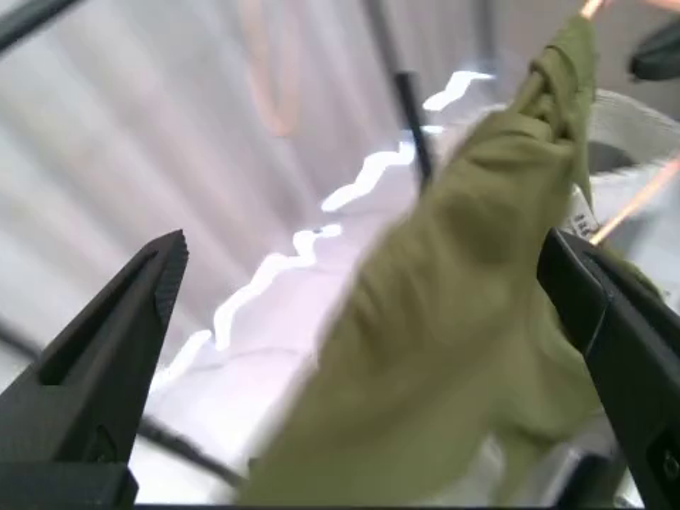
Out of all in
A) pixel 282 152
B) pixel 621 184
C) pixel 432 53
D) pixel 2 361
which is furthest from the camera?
pixel 432 53

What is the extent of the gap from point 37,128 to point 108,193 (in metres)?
0.234

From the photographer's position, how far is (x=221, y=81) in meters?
1.297

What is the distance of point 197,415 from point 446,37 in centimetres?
171.9

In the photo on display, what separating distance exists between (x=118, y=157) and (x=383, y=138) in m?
1.050

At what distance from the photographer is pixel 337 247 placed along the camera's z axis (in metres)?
1.695

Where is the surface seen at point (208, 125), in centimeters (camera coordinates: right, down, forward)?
(-38.3, -38.0, 133.1)

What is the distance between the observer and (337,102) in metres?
1.652

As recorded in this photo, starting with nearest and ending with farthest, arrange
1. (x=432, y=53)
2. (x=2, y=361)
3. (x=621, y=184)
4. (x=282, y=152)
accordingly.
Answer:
(x=621, y=184) → (x=2, y=361) → (x=282, y=152) → (x=432, y=53)

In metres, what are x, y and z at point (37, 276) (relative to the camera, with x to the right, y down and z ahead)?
(-0.806, 0.059, 1.189)

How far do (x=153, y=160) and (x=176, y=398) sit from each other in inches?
30.94

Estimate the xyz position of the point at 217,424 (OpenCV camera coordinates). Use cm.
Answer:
(-37.7, 52.4, 140.0)

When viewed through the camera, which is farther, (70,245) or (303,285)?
(303,285)

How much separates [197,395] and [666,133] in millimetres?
1447

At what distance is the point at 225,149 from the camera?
1394 millimetres

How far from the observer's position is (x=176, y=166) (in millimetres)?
1338

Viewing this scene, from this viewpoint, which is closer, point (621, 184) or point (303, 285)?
point (621, 184)

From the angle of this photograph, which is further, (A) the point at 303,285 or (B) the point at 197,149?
(A) the point at 303,285

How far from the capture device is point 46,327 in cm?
125.5

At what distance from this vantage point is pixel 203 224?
4.842 ft

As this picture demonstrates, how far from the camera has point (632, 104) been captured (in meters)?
0.988

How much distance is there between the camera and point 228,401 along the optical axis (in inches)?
56.55

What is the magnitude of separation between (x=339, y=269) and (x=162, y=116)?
75.3 centimetres
